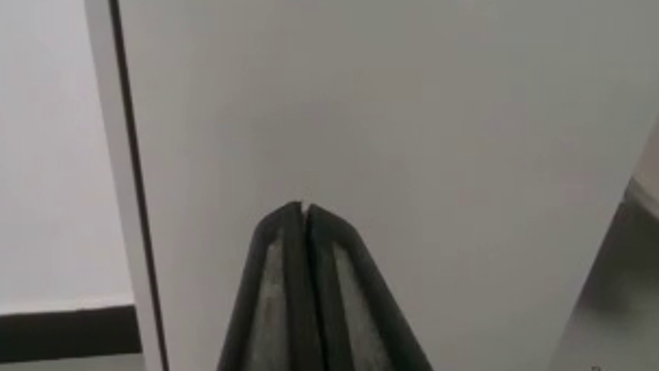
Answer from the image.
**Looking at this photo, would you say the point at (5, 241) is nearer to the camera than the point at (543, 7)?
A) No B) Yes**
A) No

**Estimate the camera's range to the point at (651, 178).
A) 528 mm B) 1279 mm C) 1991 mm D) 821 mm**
A) 528 mm

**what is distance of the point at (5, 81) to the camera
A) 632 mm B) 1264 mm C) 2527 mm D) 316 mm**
A) 632 mm

